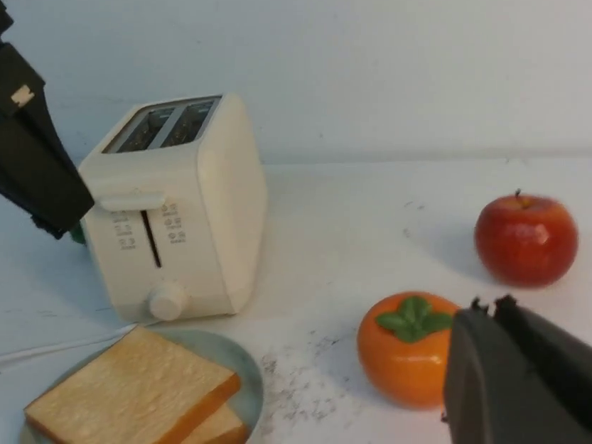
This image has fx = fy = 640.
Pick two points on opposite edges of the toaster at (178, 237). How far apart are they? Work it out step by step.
Actual size ≈ 22.3 cm
Endpoints: (161, 102), (188, 317)
Size in the image = √((188 - 161)² + (317 - 102)²) = 217 px
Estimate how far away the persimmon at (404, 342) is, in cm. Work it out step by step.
Actual size ≈ 8.0 cm
Endpoints: (394, 402), (413, 291)
Size in the image = √((413 - 394)² + (402 - 291)²) = 113 px
Distance from the camera = focal length · actual size / size in the image = 640 · 8.0 / 113 = 45.3 cm
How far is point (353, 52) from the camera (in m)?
0.846
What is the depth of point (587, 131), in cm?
79.5
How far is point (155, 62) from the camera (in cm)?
94.1
